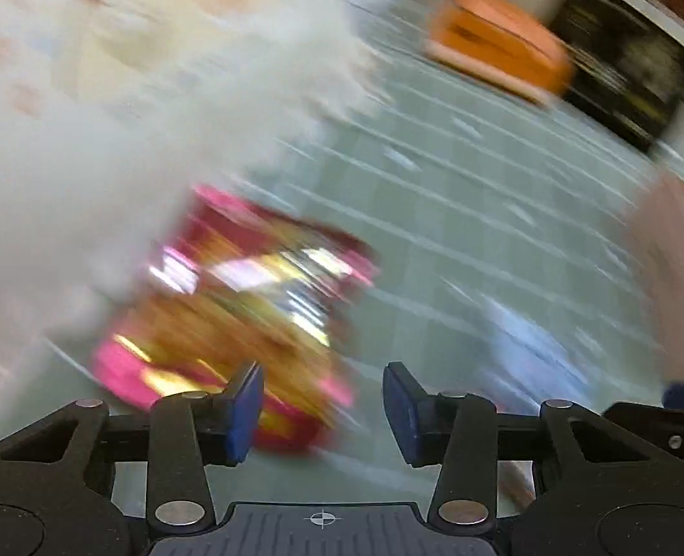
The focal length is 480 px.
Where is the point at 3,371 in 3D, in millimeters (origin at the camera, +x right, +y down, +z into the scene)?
(-139, 41, 160)

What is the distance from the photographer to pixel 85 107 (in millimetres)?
180

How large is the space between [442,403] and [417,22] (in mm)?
563

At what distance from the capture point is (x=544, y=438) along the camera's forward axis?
0.09 metres

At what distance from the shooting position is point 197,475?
0.07 m

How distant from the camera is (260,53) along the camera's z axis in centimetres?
26.4

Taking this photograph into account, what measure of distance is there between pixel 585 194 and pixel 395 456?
0.32 meters

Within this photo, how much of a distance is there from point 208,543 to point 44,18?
0.670ft

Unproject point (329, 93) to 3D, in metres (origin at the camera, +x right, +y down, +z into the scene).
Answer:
(-0.009, -0.135, 0.336)

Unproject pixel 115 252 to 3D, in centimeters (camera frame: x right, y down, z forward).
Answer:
(-10.8, -1.2, 21.2)

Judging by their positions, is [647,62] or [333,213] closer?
[333,213]

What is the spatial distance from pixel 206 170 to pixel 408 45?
338 mm

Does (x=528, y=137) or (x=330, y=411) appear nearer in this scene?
(x=330, y=411)

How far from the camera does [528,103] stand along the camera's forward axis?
0.49m

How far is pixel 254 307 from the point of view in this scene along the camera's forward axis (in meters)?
0.21

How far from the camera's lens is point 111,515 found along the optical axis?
0.06 meters

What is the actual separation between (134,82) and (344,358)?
6.50 inches

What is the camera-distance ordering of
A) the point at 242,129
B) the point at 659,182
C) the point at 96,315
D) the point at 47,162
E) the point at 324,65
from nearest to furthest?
the point at 47,162 → the point at 96,315 → the point at 242,129 → the point at 324,65 → the point at 659,182

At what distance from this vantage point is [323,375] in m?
0.20

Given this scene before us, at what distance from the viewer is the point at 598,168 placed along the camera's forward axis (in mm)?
451

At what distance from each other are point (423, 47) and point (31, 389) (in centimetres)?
50.1

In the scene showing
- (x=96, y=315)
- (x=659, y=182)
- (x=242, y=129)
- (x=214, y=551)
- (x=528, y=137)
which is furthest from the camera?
(x=528, y=137)

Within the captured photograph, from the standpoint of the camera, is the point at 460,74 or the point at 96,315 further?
the point at 460,74
